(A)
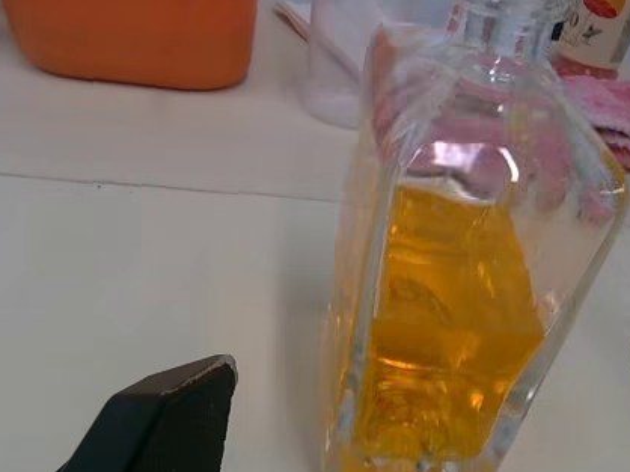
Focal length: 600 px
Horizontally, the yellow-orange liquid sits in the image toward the right.
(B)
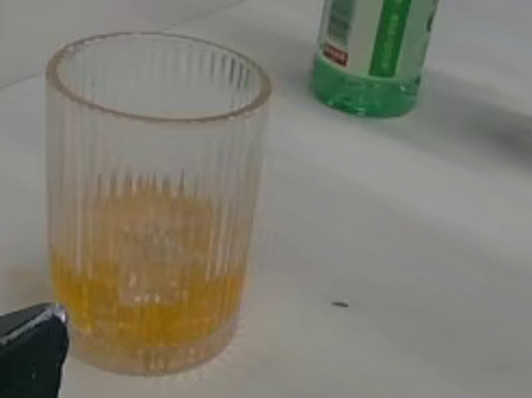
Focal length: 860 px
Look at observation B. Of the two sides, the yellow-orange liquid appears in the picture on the left.
